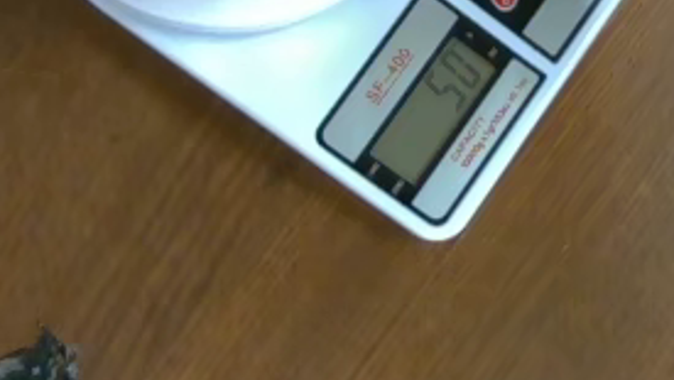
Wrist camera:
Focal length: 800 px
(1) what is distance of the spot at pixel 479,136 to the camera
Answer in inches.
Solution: 11.1 inches.
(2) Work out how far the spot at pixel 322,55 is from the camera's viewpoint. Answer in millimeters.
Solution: 280 millimeters.
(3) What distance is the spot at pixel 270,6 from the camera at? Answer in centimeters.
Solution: 26.9 centimeters.
